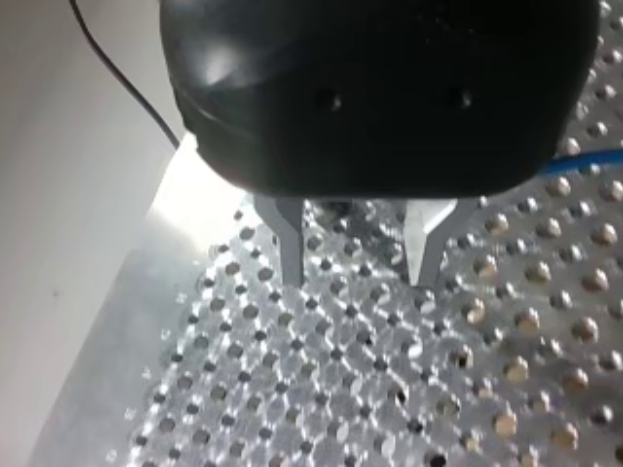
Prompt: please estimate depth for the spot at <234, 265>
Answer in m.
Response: I'd say 0.294 meters.

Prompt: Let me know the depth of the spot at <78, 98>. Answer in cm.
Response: Roughly 171.3 centimeters from the viewpoint.

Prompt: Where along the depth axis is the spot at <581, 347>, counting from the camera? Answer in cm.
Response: Somewhere near 21.3 centimeters.

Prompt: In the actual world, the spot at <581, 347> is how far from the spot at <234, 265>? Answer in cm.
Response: Best guess: 16.0 centimeters.

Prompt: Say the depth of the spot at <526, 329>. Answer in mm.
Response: Around 226 millimeters.

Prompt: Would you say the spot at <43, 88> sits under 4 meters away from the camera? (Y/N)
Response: Y.

